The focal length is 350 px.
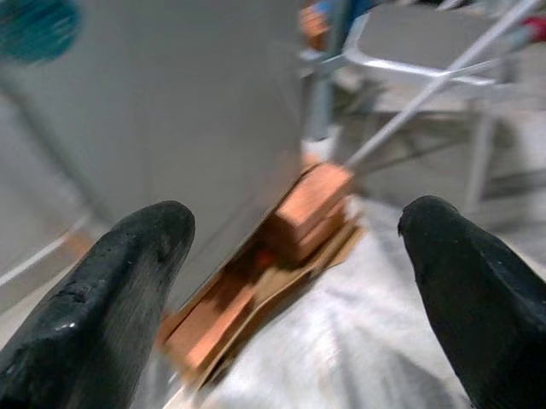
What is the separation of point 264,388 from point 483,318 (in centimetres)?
76.6

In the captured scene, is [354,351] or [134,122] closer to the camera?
[134,122]

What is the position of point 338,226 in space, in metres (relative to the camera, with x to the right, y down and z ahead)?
(0.169, 0.067, 0.905)

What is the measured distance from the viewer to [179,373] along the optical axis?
765mm

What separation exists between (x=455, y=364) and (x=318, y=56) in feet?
3.471

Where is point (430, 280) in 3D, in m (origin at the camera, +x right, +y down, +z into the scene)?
(0.039, 0.020, 0.086)

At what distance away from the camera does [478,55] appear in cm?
67.2

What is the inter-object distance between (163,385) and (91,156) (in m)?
0.592

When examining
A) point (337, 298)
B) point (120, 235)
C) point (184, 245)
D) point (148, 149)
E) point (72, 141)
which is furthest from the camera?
point (337, 298)

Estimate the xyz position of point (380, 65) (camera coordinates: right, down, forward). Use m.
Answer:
(0.241, -0.309, 0.783)

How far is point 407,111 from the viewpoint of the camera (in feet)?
2.654

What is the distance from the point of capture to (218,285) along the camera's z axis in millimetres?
818

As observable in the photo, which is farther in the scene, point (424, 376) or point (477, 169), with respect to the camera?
point (477, 169)

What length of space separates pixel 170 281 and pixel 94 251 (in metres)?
0.025

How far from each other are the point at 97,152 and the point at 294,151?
471 mm

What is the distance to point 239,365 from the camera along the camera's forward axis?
764 mm

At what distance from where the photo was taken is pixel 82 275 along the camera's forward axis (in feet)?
0.203

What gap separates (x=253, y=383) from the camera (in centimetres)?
73.8

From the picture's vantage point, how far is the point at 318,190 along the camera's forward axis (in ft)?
2.705

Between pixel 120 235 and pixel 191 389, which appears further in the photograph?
pixel 191 389

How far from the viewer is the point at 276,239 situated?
0.862 meters

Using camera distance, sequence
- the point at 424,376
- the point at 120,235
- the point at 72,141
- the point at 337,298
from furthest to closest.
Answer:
the point at 337,298 > the point at 424,376 > the point at 72,141 > the point at 120,235
